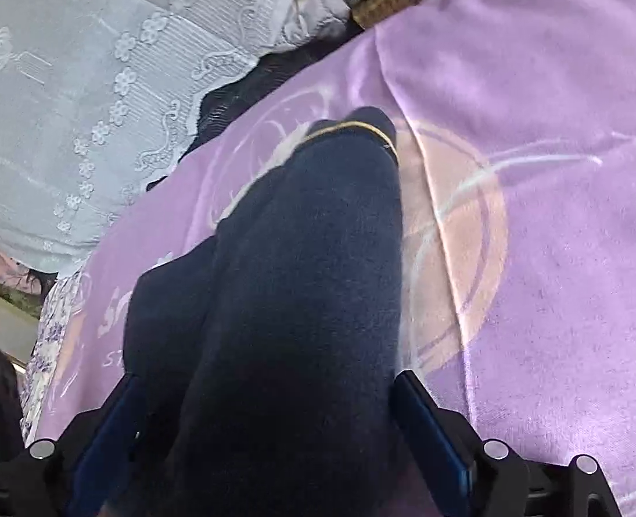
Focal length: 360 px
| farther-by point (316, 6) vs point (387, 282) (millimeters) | 237 |
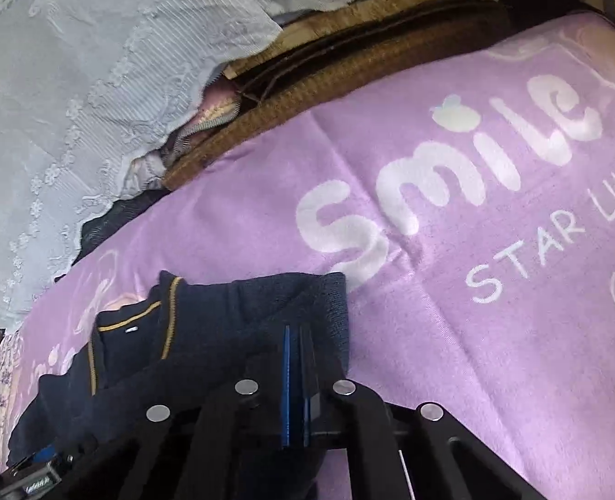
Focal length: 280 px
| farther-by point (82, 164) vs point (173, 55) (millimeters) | 95 |
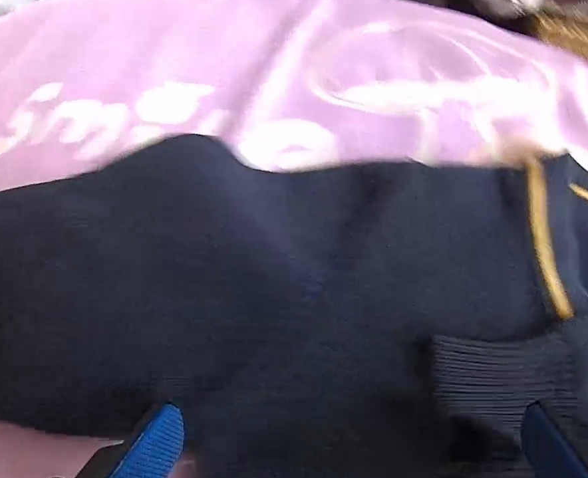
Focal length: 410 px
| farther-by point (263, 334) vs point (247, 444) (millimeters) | 23 |
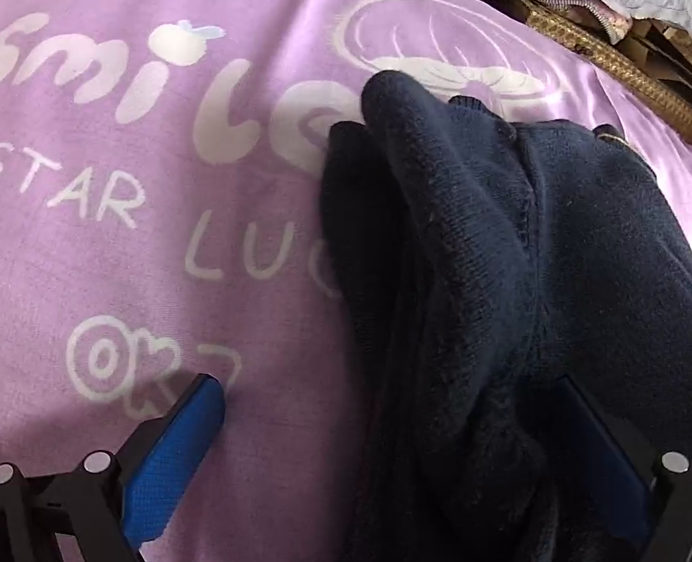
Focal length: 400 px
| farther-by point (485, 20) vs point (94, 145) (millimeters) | 111 |
